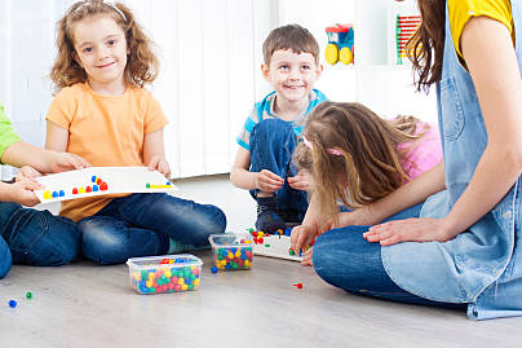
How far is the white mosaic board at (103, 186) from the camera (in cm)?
198.7
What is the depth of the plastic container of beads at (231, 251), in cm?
192.9
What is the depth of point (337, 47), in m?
3.486
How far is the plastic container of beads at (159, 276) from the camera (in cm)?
173.9
